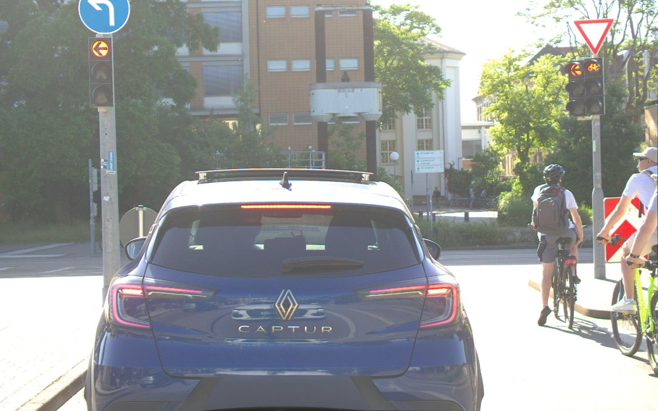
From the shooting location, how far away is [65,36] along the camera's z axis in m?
50.1

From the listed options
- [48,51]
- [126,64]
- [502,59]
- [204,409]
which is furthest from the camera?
[502,59]

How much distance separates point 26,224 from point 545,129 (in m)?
36.4

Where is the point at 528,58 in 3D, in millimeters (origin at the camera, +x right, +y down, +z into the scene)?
(12150, -8560, 70791)

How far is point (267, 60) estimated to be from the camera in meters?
79.4

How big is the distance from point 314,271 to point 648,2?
6455cm

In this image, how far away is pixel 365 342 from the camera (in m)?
4.88

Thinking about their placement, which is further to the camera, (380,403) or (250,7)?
(250,7)

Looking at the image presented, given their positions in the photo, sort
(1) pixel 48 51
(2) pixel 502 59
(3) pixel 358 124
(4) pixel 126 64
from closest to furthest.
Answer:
(1) pixel 48 51
(4) pixel 126 64
(3) pixel 358 124
(2) pixel 502 59

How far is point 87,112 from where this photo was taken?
173ft

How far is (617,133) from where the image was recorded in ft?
126

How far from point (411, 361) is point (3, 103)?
158ft

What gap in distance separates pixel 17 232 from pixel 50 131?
5.45 meters

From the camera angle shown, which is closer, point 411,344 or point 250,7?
point 411,344

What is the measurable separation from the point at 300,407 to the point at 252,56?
7555 cm

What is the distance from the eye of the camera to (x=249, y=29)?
7961 cm

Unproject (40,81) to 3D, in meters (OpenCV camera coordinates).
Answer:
(-12.32, -5.14, 50.61)

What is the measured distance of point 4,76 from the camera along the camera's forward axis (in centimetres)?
5168

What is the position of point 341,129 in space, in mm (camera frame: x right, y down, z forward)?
(816, -4085, 67295)

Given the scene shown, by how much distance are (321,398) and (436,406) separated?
49 cm

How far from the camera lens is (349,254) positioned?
4.92 metres

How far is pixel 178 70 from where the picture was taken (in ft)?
180

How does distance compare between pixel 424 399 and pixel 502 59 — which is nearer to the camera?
pixel 424 399
